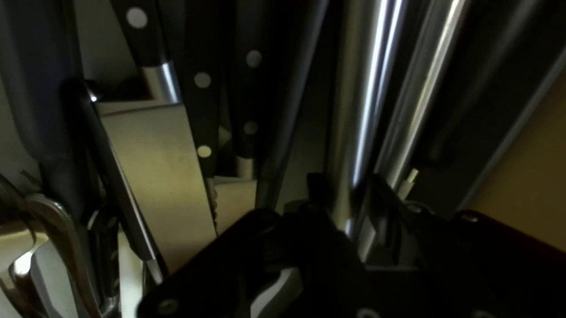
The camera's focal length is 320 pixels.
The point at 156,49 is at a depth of 13 centimeters.
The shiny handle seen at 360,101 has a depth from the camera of 13 centimeters.
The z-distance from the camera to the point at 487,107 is 16 centimeters.
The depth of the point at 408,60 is 16 centimeters.
